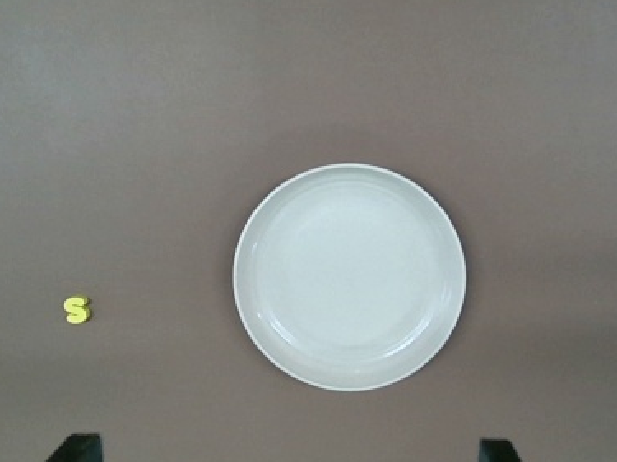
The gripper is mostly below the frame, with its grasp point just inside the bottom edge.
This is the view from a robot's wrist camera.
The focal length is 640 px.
Sideways adjustment for the round cream-beige plate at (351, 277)? Give it in m.
right 0.026
How far is the round cream-beige plate from me, looking through this camera? Give it in m. Leave out the unit.
0.561
